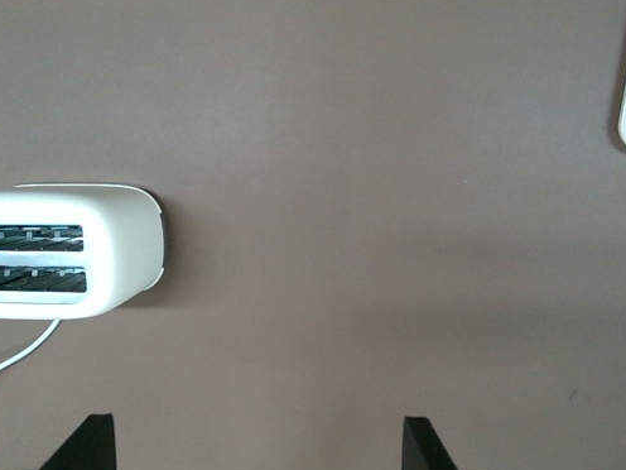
Please tell me the depth of the spot at column 174, row 433 as seen from the camera.
(a) 14.1 inches
(b) 4.2 inches
(c) 25.8 inches
(d) 7.7 inches
-> (c) 25.8 inches
Please tell me the depth of the spot at column 550, row 384 as seen from the camera.
(a) 25.1 inches
(b) 6.9 inches
(c) 3.7 inches
(d) 13.2 inches
-> (a) 25.1 inches
Please tell me the depth of the spot at column 377, row 144 as seen from the camera.
(a) 15.1 inches
(b) 23.8 inches
-> (b) 23.8 inches
Please tell me the depth of the spot at column 126, row 167 as seen from the camera.
(a) 44.5 inches
(b) 24.2 inches
-> (b) 24.2 inches
